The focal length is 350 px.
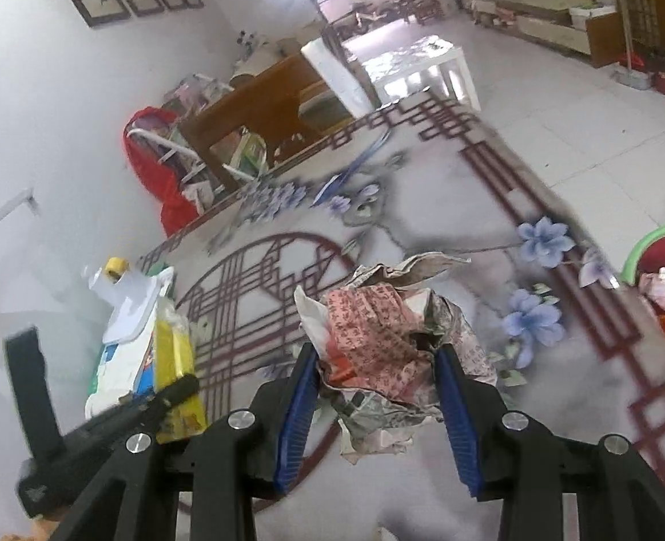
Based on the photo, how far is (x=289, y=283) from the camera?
46.8 cm

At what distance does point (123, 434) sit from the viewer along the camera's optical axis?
170 millimetres

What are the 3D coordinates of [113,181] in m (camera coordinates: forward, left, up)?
(0.937, 0.705, 0.274)

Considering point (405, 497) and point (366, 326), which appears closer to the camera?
point (366, 326)

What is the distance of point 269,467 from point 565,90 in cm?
233.0

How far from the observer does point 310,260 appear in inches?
18.60

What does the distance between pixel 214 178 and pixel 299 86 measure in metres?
0.608

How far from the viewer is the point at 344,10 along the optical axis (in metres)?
4.321

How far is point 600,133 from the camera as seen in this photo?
1.247m

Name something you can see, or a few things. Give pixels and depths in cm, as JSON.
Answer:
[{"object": "crumpled newspaper wad", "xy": [393, 340], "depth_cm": 10.2}]

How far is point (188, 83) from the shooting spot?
58.94 inches

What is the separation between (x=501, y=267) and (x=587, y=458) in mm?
279

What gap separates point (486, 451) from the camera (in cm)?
6.7

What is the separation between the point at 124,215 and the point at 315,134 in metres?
0.656

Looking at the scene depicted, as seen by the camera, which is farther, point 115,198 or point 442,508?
point 115,198

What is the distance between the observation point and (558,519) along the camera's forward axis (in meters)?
0.042

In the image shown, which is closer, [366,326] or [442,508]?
[366,326]

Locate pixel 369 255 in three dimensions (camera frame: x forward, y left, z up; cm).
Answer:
(42.0, -4.4, 1.8)
